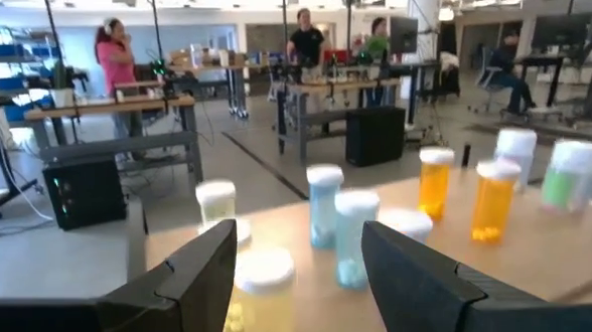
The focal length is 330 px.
> A cursor meant for the small bottle located at 498,171 was placed on the yellow medicine bottle located at 266,273 by mistake. Which direction, as seen in this photo, corrects it: right or left? Return JSON.
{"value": "right"}
> Always grabbing the rightmost remaining item in view, which of the small bottle located at 498,171 or the yellow medicine bottle located at 266,273 gets picked second? Return JSON.
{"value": "the yellow medicine bottle"}
> Suppose the picture is drawn on a screen starting at its top row. Which shows up first, the white cap located at 433,155 or the yellow medicine bottle located at 266,273? Return JSON.
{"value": "the white cap"}
> Suppose the picture is drawn on a screen starting at its bottom row. Which shows up first, the yellow medicine bottle located at 266,273 or the small bottle located at 498,171? Return JSON.
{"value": "the yellow medicine bottle"}
